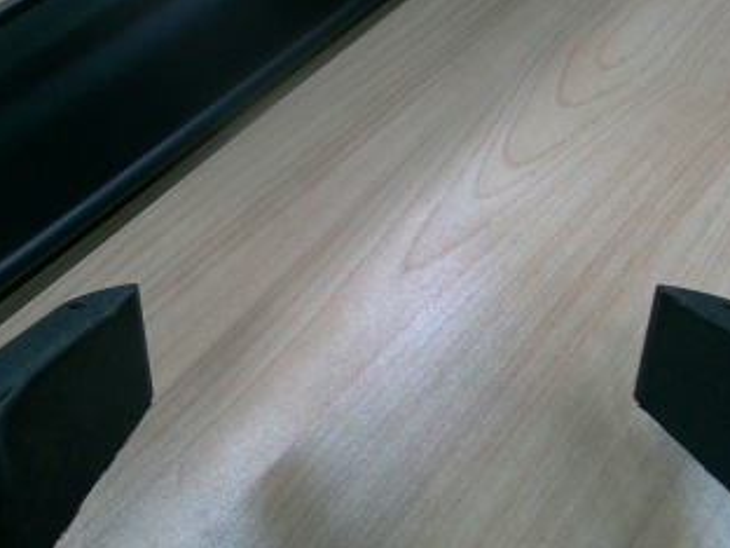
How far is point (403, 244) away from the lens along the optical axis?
171mm

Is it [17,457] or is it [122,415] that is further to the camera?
[122,415]

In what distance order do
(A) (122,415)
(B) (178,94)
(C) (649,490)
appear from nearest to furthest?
(A) (122,415), (C) (649,490), (B) (178,94)

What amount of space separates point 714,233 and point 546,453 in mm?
86

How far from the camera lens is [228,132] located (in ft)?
0.754

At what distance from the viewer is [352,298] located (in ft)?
0.531

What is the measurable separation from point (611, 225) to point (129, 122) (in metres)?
0.202

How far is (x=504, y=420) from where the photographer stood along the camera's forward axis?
133mm

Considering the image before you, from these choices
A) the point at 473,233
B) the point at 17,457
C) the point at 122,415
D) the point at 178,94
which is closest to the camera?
the point at 17,457

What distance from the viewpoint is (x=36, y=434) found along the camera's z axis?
6.2cm

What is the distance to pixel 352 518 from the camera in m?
0.126

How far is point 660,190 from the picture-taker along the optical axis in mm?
167

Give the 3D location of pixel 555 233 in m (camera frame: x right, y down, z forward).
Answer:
(0.060, -0.013, 0.164)

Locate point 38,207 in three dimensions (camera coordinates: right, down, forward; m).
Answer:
(-0.136, -0.028, 0.202)

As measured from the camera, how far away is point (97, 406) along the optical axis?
7.5 centimetres

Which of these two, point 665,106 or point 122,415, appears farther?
point 665,106

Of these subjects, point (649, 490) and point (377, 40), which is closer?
point (649, 490)

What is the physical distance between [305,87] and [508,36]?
0.310 feet

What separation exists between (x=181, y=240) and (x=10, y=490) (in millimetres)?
143

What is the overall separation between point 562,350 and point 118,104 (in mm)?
221

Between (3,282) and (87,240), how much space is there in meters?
0.035

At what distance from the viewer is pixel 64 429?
0.222 ft

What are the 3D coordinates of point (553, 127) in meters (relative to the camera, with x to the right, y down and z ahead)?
(0.069, -0.054, 0.191)
